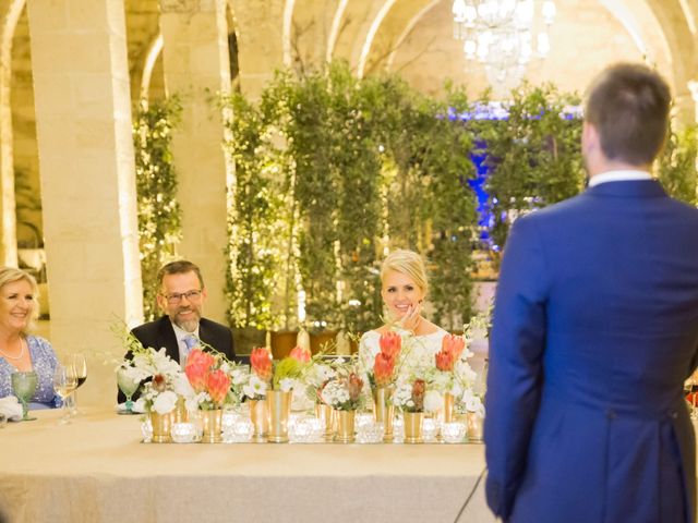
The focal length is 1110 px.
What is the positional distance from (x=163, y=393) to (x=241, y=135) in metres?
6.70

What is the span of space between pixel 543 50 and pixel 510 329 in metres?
12.9

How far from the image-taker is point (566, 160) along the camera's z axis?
1009 centimetres

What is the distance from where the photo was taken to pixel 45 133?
7.23m

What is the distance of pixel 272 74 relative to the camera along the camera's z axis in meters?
11.8

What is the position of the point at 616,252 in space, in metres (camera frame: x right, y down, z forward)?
(0.58, -0.02, 2.40)

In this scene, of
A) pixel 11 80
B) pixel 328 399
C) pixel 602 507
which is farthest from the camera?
pixel 11 80

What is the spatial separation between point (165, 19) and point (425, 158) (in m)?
2.93

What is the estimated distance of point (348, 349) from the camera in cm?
1043

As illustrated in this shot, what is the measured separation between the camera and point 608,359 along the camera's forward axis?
2393mm

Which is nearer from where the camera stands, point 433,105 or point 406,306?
point 406,306

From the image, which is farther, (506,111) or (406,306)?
(506,111)

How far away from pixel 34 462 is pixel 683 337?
2.18 meters

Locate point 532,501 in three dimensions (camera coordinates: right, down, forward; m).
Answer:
(0.41, 0.53, 2.45)

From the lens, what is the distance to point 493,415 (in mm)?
2432

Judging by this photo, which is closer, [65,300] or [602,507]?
[602,507]

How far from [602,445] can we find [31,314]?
140 inches

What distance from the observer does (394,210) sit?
10.2 meters

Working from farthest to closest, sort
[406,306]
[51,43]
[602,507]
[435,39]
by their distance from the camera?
[435,39]
[51,43]
[406,306]
[602,507]

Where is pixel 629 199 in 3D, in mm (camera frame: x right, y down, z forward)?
(622, -137, 2453)

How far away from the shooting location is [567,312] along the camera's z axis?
2408 millimetres

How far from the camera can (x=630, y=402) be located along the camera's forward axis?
2.40 m

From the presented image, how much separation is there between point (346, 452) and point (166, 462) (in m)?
0.58
